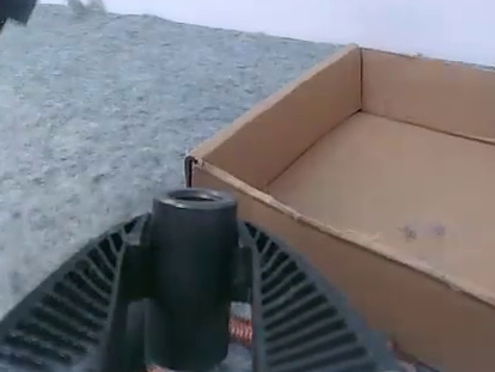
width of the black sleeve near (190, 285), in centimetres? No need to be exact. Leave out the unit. 2
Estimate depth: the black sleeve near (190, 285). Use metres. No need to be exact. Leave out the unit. 0.12
